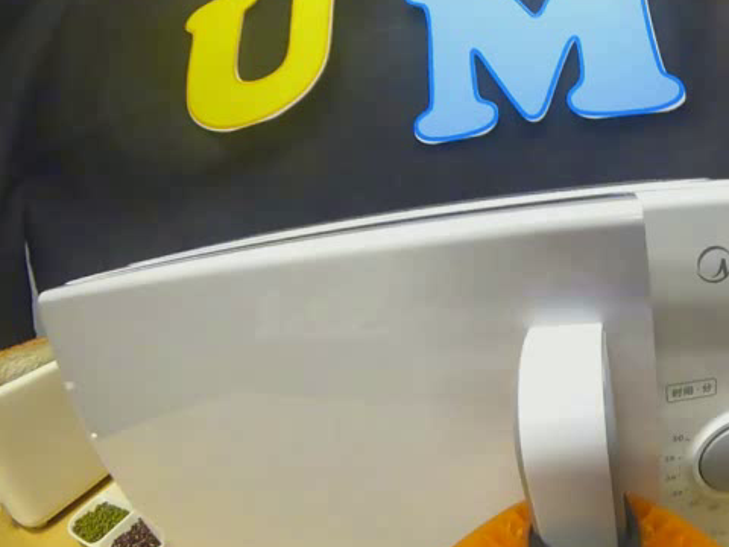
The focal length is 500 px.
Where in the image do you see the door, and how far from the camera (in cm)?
(313, 421), 16.2 cm

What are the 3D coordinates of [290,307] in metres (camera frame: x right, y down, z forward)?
(-0.024, 0.012, 0.157)

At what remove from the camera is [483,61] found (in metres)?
0.569

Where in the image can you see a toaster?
(17,444)

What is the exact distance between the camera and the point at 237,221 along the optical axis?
0.715 metres

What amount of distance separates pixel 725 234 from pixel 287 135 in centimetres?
63.2

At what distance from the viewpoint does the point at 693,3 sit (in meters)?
0.443

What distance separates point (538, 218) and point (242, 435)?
0.140m

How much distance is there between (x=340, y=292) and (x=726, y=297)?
4.90 inches

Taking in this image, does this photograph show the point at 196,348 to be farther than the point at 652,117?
No

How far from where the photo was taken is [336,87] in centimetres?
65.0

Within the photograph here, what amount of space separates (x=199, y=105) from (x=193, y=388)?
2.250 feet

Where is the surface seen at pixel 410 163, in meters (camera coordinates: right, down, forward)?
(0.051, -0.156, 0.612)

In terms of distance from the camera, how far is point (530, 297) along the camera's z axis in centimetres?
12.6

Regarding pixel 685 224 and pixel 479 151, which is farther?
pixel 479 151

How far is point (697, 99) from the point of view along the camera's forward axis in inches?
17.78

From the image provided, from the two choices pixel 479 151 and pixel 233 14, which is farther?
pixel 233 14

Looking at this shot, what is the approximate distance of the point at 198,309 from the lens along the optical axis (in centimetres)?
17.6

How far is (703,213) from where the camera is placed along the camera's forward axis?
0.423ft
